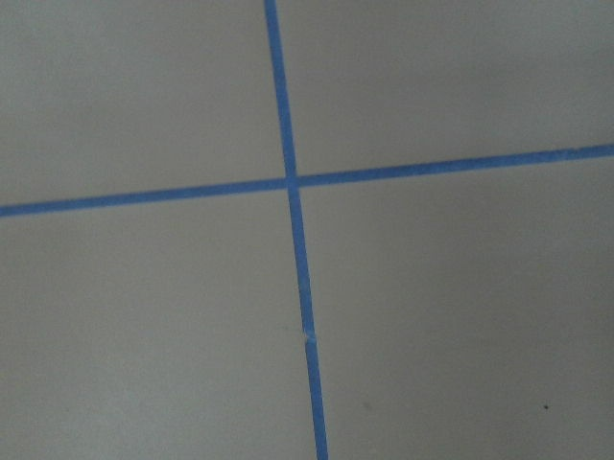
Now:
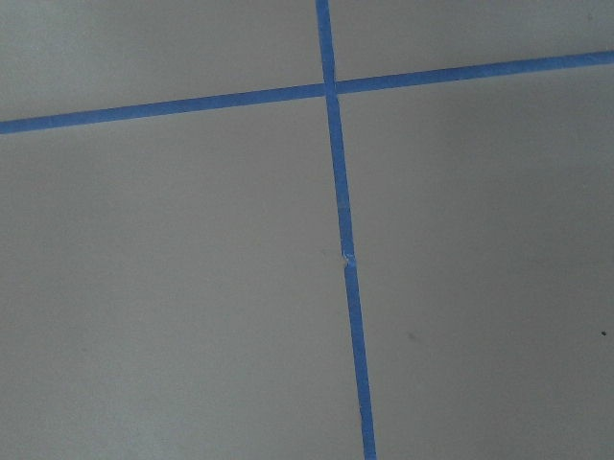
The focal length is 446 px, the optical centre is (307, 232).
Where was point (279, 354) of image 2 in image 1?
[246, 420]
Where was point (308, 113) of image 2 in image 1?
[272, 204]
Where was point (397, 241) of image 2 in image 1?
[353, 320]
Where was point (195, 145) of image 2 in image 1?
[168, 232]
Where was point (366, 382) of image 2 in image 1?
[324, 446]
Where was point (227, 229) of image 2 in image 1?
[198, 308]
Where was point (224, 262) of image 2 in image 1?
[195, 337]
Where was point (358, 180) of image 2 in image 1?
[317, 265]
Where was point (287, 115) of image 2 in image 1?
[252, 205]
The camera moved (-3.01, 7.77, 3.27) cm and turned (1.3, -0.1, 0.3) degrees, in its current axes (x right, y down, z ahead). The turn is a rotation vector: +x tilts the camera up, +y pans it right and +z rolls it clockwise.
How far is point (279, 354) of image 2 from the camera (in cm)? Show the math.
Match in image 1: (246, 420)
Lens distortion: small
Without the rotation = (246, 420) rotated by (-1.3, 0.1, -0.3) degrees = (247, 432)
Parallax in y = 432 - 354 = 78 px
Pixels from centre = 432 - 232 = 200 px
Depth = (focal length * move down - pixels from centre * move ahead) / parallax = (446 * 7.77 - 200 * 3.27) / 78 = (3465.42 - 654) / 78 = 2811.42 / 78 = 36.0 cm
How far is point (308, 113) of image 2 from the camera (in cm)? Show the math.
Match in image 1: (272, 204)
Lens distortion: small
Without the rotation = (272, 204) rotated by (-1.3, 0.1, -0.3) degrees = (273, 214)
Parallax in y = 214 - 113 = 101 px
Pixels from centre = 214 - 232 = -18 px
Depth = (focal length * move down - pixels from centre * move ahead) / parallax = (446 * 7.77 - (-18) * 3.27) / 101 = (3465.42 - (-58.86)) / 101 = 3524.28 / 101 = 34.9 cm
